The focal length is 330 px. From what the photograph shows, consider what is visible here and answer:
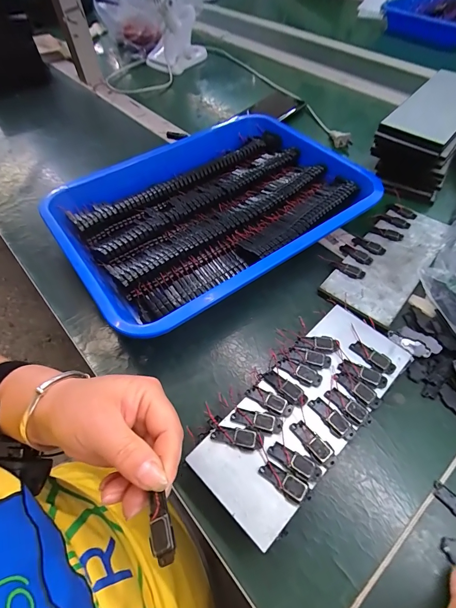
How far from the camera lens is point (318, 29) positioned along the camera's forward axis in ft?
3.790

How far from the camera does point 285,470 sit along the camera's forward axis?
23.7 cm

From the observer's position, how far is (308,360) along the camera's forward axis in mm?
287

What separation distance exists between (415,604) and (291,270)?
292mm

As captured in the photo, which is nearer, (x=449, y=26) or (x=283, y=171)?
(x=283, y=171)

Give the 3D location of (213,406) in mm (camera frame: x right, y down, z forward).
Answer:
(-13, 93, 301)

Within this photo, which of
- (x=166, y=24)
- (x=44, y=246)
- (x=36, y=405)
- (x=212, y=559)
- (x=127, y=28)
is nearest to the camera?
(x=36, y=405)

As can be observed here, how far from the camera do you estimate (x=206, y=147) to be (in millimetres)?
498

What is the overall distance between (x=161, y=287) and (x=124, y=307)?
45 mm

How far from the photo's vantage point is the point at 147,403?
22.4cm

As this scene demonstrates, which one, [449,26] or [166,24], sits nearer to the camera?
[166,24]

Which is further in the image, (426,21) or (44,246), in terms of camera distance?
(426,21)

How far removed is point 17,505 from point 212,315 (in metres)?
0.210

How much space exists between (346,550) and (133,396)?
18.6 cm

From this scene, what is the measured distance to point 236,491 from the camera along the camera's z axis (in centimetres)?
23.4

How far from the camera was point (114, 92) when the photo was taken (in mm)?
736

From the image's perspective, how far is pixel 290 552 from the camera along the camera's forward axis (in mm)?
234

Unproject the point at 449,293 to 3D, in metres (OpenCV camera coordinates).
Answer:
(0.222, -0.011, 0.331)

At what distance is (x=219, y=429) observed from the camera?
258 mm

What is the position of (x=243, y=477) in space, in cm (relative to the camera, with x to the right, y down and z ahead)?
(1.1, 12.6, 23.9)

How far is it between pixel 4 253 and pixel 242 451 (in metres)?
1.884

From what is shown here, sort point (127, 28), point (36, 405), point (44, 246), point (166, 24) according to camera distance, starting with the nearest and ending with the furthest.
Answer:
point (36, 405) < point (44, 246) < point (166, 24) < point (127, 28)

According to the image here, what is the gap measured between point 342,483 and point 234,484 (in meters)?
0.087
